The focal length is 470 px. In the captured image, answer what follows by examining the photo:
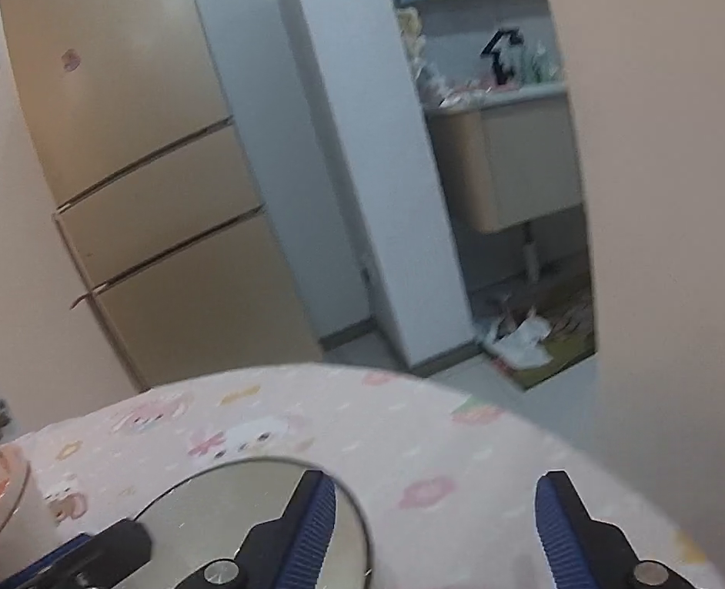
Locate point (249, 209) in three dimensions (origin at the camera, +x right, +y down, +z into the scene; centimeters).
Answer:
(-28.8, -21.8, 116.9)

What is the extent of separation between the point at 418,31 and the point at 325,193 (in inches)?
27.51

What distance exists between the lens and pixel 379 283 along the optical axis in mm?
1496

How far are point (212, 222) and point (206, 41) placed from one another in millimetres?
461

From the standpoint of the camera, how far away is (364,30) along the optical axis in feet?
3.729

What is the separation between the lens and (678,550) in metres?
0.135

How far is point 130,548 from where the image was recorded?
5.79 inches

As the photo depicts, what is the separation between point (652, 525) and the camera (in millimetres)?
151

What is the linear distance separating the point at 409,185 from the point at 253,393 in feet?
3.467

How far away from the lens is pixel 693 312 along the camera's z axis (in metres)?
0.252

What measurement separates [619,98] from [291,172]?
150.9cm

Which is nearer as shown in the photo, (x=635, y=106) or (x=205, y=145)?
(x=635, y=106)

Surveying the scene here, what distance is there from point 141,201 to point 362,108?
616 mm

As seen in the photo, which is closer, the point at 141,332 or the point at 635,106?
the point at 635,106

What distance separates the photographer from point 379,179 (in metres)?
1.292

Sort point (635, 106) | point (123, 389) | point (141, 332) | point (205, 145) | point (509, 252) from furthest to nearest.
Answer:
point (509, 252)
point (123, 389)
point (141, 332)
point (205, 145)
point (635, 106)

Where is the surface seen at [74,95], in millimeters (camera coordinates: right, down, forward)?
(-738, -518, 956)

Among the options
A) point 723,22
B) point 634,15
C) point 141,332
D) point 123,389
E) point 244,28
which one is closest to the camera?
point 723,22

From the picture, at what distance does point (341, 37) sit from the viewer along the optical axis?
3.722ft

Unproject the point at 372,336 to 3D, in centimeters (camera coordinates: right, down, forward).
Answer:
(3.8, 16.6, 189.7)

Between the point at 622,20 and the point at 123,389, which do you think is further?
the point at 123,389

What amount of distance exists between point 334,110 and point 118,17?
64.9cm

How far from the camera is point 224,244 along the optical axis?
117.3cm
